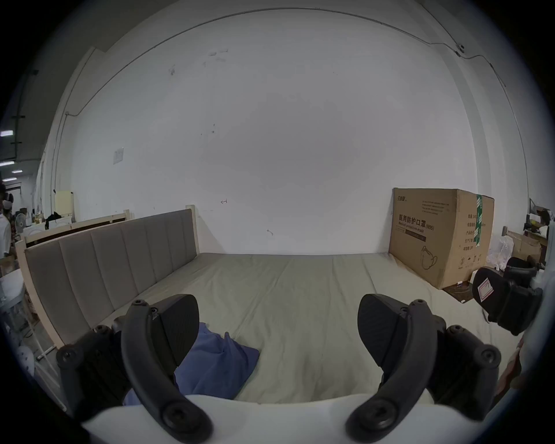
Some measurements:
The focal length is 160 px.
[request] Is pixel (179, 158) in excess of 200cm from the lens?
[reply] No
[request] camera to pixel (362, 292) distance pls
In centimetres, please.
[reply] 63.2cm
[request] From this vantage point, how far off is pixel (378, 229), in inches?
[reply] 42.8in
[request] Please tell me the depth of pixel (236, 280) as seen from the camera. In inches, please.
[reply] 31.2in
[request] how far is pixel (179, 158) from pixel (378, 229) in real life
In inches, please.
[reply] 65.1in
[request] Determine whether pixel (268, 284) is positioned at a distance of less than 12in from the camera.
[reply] No
